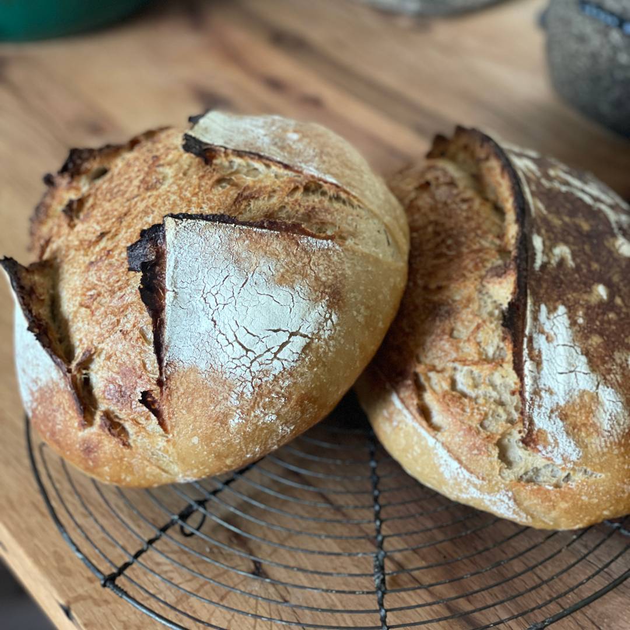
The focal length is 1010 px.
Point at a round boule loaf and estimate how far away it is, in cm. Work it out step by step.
Location: (201, 294)
Endpoints: (31, 415), (374, 175)
Apparent size = √((374 - 31)² + (415 - 175)²) = 419 px
Real size ≈ 20.0 cm
Depth = focal length × real size / apparent size = 1010 × 20.0 / 419 = 48.2 cm
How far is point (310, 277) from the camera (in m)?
0.469
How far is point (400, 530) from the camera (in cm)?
52.3
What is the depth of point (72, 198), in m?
0.538
